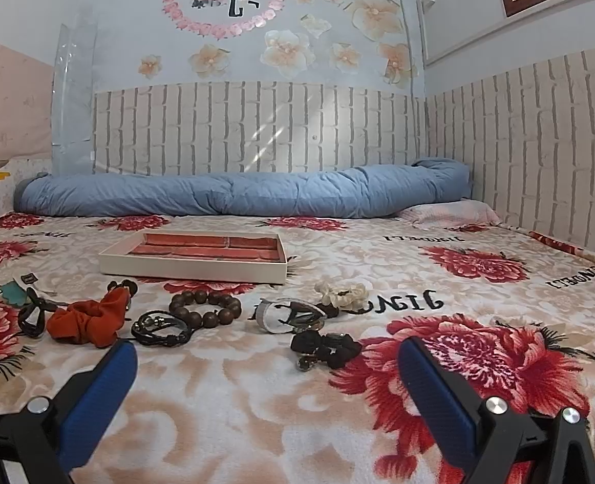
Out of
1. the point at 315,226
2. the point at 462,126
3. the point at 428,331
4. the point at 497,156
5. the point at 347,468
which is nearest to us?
the point at 347,468

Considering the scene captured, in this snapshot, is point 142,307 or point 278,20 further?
point 278,20

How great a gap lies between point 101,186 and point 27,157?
529 mm

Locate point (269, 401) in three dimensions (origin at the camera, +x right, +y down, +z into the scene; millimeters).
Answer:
(-20, 122, 219)

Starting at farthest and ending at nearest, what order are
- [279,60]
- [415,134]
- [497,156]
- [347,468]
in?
[415,134], [279,60], [497,156], [347,468]

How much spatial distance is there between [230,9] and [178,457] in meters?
1.848

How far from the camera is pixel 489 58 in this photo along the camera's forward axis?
100.5cm

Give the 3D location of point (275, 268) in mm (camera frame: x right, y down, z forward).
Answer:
(-35, 42, 512)

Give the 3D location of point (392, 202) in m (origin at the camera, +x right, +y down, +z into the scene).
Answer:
(0.371, -0.152, 1.186)

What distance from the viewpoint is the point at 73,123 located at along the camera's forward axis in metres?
1.325

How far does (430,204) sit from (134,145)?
1437 mm

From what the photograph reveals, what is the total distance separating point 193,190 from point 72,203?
52.5 cm

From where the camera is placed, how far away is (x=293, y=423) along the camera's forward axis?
19.8 cm

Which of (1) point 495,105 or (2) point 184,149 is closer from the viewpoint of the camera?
(1) point 495,105

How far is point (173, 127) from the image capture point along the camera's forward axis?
1450 millimetres

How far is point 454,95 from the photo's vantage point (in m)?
1.320

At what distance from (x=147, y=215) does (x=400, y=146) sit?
133.5 cm

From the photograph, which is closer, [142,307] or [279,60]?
[142,307]

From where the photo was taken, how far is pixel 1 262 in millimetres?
456

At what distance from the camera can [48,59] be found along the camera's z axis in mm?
1073

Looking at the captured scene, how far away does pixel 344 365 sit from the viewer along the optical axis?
0.272 m

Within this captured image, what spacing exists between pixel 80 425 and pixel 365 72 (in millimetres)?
1808

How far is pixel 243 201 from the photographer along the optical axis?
3.760 ft
